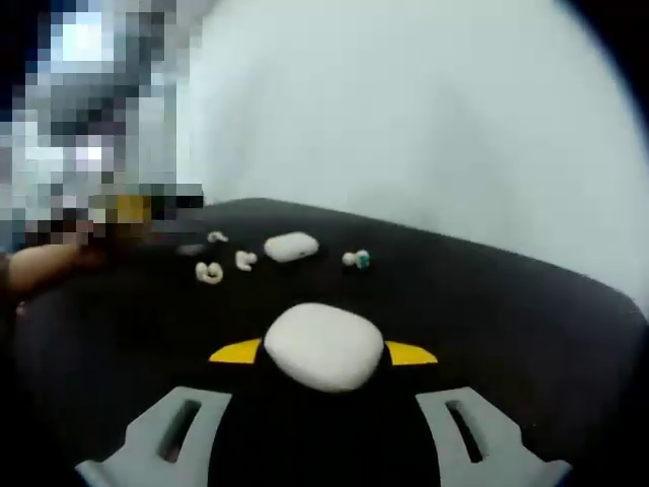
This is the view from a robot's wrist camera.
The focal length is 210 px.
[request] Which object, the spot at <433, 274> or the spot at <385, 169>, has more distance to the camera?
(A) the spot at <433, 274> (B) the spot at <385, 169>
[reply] B
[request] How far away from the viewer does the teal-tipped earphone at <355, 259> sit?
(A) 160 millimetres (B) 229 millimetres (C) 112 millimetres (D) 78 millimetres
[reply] B
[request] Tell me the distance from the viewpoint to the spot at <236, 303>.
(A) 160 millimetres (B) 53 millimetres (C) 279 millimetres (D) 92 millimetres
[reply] A
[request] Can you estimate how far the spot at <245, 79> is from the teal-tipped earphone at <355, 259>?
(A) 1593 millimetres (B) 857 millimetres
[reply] B
